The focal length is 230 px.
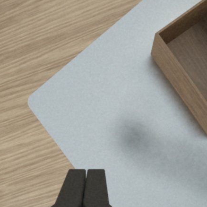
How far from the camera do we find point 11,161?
351 mm

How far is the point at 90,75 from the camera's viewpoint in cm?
33.6

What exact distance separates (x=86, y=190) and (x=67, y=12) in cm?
30.4

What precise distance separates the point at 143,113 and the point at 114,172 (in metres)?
0.096

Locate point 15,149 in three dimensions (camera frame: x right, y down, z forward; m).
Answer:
(-0.137, 0.072, 0.351)

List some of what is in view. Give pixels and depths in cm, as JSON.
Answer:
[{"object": "bin", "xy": [206, 62], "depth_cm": 30.9}]

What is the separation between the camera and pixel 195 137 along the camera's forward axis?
0.310 metres

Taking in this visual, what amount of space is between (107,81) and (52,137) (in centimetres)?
11.8

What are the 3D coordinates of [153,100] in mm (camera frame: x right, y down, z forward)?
(71, -5, 321)

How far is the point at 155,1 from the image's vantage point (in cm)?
32.6

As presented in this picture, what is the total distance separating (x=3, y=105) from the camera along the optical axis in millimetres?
356

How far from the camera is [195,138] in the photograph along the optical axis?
310 mm

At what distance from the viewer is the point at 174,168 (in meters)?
0.313

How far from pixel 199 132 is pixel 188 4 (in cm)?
17.9

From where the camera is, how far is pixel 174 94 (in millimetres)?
317
